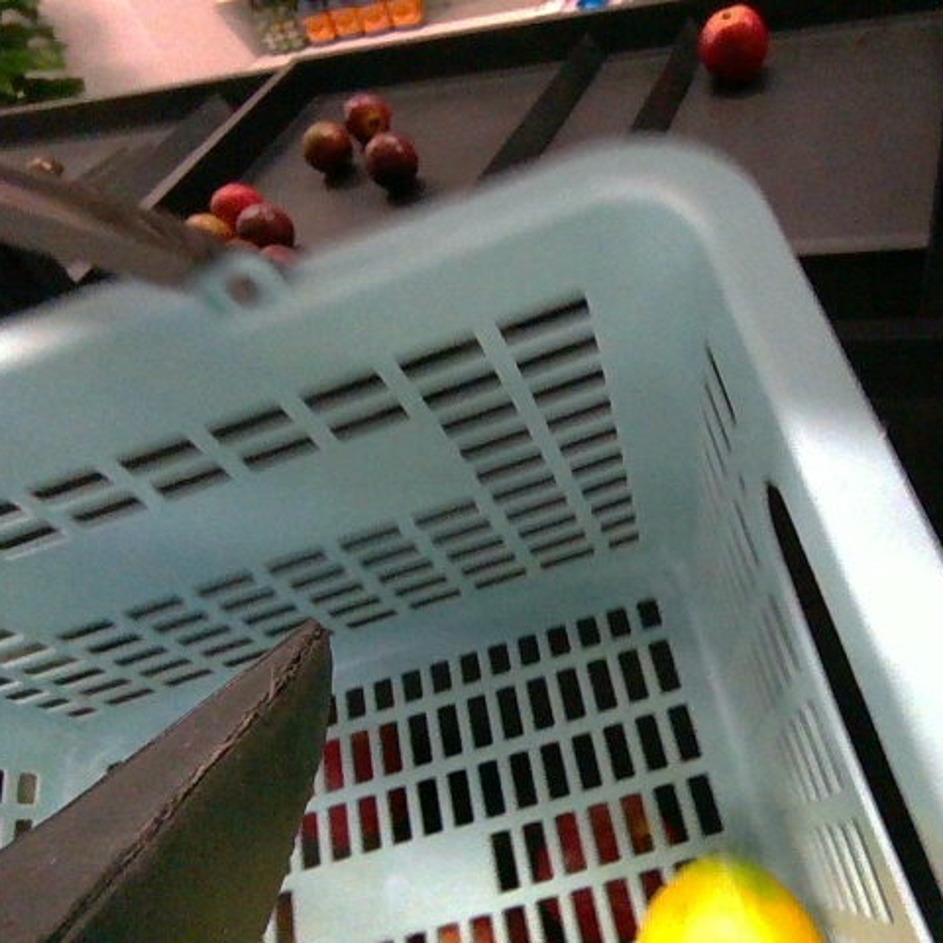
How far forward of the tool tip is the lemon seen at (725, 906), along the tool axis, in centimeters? 8 cm.
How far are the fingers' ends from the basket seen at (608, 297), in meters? 0.13 m.
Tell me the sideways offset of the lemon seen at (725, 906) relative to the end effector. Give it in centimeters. 4 cm right.
